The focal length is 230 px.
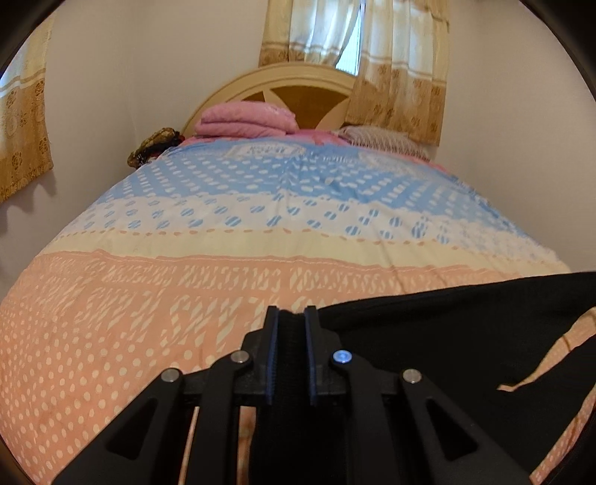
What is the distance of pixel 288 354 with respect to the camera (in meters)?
0.100

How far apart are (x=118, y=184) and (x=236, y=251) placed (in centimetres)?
61.4

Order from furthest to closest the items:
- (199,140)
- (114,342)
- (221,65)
(221,65) > (199,140) > (114,342)

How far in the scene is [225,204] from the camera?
0.440 metres

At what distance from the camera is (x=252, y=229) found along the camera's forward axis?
0.369 m

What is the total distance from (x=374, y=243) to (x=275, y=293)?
20.3 cm

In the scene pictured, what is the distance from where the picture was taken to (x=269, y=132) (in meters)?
1.115

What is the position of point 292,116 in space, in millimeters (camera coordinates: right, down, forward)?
(7, -851, 1226)

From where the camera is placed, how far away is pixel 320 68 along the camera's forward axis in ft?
3.984

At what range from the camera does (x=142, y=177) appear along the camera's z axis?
0.605 metres

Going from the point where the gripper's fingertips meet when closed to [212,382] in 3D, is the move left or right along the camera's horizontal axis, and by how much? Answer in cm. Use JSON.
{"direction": "left", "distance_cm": 2.5}

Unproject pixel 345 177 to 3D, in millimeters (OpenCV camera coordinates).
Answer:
(166, -235, 652)

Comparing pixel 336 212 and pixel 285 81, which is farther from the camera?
pixel 285 81

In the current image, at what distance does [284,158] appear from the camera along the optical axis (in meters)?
0.770

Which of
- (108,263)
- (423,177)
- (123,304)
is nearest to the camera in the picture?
(123,304)

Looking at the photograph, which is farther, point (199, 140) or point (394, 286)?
point (199, 140)

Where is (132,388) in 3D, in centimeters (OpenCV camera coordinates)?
(-14.9, 12.5, 14.9)

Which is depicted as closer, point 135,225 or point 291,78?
point 135,225

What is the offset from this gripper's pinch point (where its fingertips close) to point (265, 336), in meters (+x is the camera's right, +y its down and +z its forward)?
(-0.010, -0.001, -0.042)

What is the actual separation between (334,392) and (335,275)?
24.2cm

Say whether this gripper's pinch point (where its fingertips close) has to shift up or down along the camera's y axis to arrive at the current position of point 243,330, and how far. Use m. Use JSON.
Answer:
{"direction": "down", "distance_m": 0.043}

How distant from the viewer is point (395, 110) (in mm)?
1335

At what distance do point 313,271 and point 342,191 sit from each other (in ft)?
1.047

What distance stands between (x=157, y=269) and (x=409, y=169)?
1.024 metres

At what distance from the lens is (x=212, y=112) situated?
1076 mm

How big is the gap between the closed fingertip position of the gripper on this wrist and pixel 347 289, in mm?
168

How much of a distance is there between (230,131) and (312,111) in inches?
27.01
